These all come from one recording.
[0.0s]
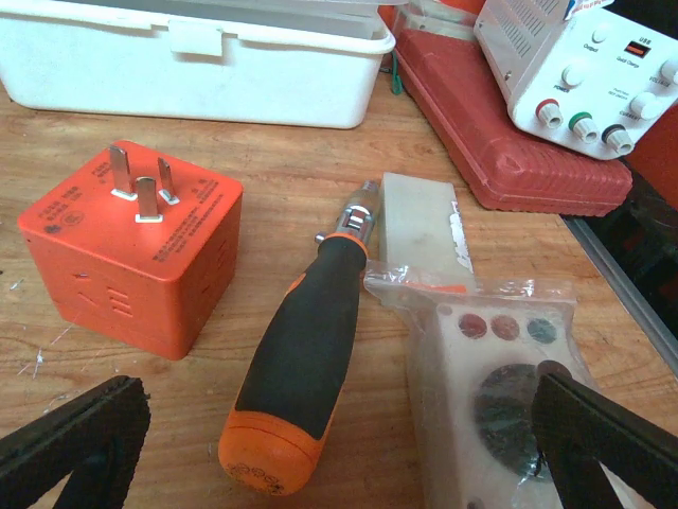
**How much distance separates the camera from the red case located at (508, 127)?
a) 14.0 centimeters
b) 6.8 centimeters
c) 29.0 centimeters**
c

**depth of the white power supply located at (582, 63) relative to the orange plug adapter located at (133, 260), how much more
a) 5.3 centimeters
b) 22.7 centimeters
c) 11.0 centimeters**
c

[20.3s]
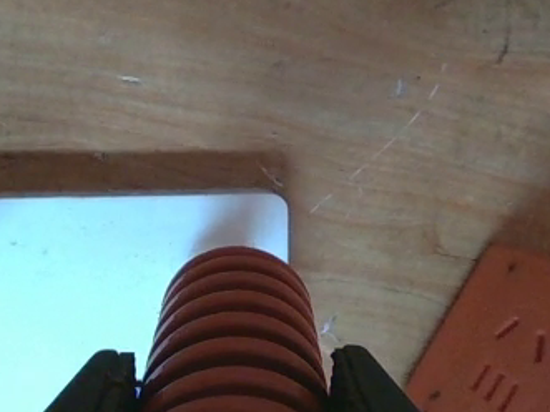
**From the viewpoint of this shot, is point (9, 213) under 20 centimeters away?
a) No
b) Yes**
b

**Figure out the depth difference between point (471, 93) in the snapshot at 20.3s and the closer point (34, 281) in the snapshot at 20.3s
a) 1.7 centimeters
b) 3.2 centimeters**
b

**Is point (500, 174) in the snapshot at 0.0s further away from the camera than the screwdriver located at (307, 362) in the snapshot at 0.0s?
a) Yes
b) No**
a

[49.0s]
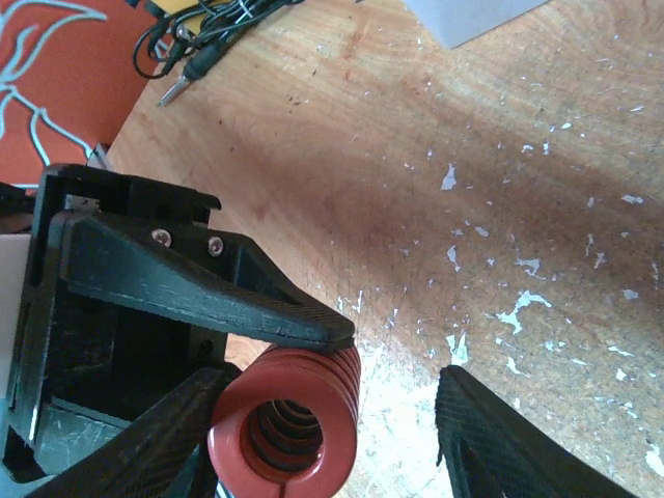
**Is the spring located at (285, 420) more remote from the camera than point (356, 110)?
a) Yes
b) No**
b

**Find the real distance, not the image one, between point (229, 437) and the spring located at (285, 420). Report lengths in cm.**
1.6 centimeters

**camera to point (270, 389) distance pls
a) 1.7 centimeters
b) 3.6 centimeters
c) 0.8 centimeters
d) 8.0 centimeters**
d

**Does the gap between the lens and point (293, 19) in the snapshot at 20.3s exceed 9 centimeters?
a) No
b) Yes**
b

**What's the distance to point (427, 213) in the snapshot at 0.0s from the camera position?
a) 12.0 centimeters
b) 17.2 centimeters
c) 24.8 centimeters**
c

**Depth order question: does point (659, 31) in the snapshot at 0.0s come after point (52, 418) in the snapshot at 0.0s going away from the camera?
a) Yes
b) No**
a

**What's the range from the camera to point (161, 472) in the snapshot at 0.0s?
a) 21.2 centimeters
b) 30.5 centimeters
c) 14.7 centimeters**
c

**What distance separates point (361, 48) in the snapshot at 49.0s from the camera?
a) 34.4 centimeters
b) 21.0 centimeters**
a

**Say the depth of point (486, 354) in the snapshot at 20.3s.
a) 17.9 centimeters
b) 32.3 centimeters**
a

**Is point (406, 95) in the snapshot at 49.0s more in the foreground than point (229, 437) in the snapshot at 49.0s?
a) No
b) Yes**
a

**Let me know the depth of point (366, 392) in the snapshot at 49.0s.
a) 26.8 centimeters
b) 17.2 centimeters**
a

